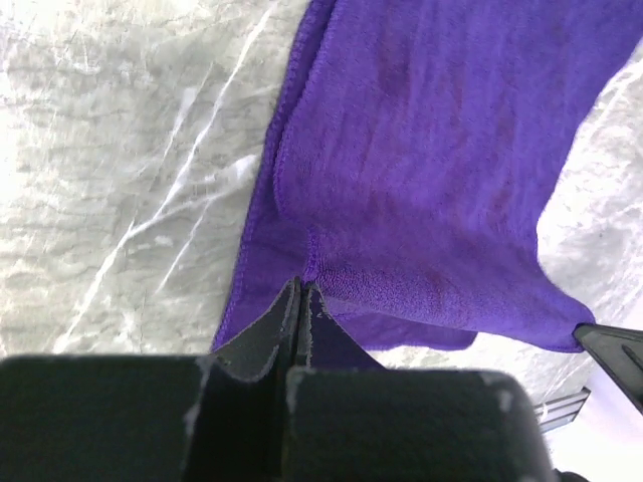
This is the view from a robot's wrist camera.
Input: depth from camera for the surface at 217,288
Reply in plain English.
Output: Maybe 23.2 centimeters.
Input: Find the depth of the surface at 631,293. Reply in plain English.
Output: Estimated at 60.3 centimeters.
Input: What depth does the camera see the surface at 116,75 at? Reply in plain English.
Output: The surface at 116,75 sits about 16.4 centimeters away.
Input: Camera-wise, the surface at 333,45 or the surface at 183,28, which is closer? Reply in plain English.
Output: Looks like the surface at 183,28.
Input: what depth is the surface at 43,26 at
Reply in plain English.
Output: It's about 14.6 centimeters away.
